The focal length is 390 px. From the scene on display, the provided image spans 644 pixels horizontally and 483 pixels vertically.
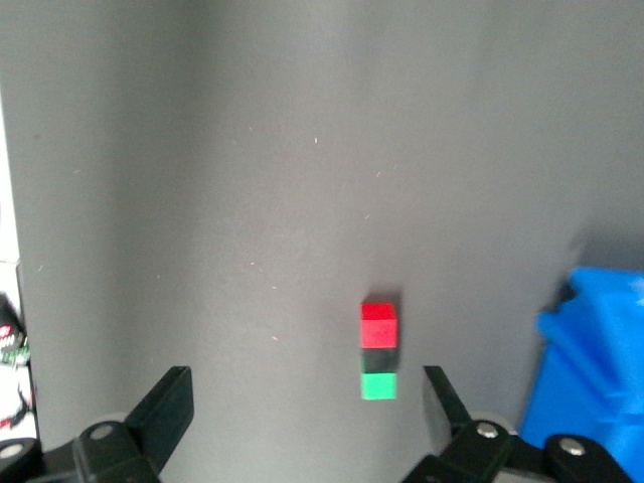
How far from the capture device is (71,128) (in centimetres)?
37.8

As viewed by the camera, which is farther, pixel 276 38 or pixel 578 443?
pixel 276 38

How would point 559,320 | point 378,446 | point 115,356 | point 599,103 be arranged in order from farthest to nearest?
point 378,446, point 115,356, point 559,320, point 599,103

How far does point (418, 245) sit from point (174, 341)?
302mm

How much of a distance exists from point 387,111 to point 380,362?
266 mm

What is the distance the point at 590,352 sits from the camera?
0.345 metres

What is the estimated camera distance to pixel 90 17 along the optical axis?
0.346 meters

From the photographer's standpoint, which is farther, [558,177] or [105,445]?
[558,177]

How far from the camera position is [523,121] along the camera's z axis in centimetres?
36.9

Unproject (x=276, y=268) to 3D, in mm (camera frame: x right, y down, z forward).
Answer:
(-53, 27, 425)

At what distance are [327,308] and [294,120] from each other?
20.5 cm

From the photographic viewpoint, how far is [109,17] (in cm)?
34.6

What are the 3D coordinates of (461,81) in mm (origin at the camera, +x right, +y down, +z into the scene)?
(127, -150, 359)

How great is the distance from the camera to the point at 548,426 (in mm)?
403

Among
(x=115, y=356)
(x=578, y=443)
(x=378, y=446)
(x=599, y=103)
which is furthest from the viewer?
(x=378, y=446)

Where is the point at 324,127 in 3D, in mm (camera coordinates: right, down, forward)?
(0, -112, 375)

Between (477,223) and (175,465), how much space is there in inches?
19.71

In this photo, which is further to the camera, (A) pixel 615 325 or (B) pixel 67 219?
(B) pixel 67 219

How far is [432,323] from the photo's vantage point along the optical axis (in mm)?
444

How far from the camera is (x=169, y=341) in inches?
18.01

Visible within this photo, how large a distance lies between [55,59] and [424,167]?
36.2cm

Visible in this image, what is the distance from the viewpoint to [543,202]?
39.5 cm

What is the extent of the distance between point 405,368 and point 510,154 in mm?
266
